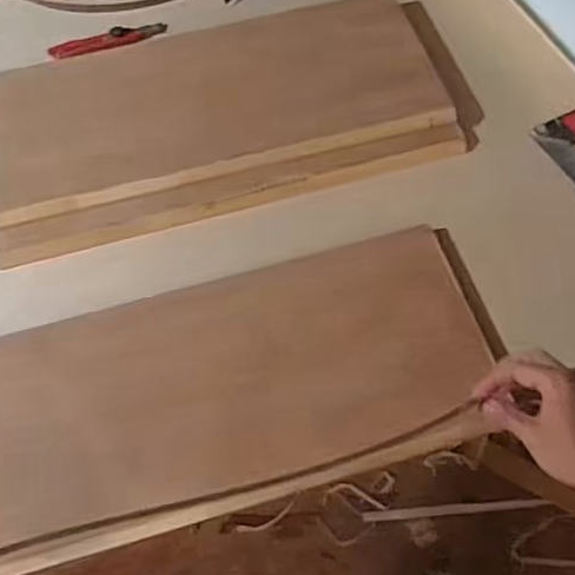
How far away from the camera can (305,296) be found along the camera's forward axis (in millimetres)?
761

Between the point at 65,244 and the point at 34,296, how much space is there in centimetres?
7.9

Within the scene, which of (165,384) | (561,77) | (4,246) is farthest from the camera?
(561,77)

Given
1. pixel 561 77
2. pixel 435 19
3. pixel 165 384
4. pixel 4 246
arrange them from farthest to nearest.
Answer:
pixel 435 19, pixel 561 77, pixel 4 246, pixel 165 384

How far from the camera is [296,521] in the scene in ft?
4.714

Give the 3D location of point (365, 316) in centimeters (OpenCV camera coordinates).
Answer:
(8.6, 3.2, 75.9)

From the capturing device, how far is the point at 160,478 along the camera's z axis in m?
0.682

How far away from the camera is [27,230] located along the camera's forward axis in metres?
0.812

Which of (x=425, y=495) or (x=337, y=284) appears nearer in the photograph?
(x=337, y=284)

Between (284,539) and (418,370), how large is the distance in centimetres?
81.4

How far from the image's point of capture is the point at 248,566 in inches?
54.99

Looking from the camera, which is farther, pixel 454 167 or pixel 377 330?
pixel 454 167

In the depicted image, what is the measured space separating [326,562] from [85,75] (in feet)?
3.397

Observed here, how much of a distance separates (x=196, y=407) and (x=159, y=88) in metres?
0.467

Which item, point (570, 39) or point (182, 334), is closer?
point (182, 334)

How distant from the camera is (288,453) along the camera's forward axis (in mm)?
721

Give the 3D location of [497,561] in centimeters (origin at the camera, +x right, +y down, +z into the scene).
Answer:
(41.3, 53.8, 136.8)

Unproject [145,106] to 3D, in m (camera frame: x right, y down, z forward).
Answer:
(-0.193, -0.246, 0.930)

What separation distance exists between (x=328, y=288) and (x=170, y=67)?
1.395 feet

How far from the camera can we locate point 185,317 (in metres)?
0.735

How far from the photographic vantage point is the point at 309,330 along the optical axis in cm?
75.7

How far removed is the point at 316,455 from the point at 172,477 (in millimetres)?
149

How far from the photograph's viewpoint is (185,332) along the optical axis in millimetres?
733
